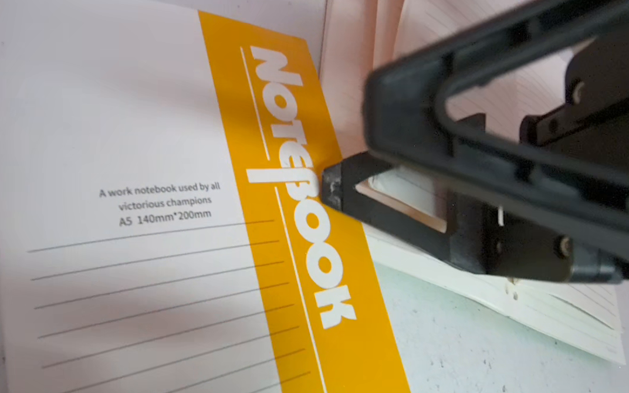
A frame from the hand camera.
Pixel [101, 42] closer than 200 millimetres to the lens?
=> yes
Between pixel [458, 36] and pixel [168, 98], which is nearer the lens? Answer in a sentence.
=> That's pixel [458, 36].
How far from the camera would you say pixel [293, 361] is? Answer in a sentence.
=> It's 159 millimetres away.
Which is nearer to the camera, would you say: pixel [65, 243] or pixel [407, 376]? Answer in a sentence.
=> It looks like pixel [65, 243] is nearer.
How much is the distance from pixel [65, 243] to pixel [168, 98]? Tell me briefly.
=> Around 71 millimetres, point to point.
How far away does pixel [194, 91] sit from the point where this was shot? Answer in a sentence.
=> Its depth is about 177 millimetres.
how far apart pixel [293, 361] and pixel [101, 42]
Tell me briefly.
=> Estimated: 144 millimetres.
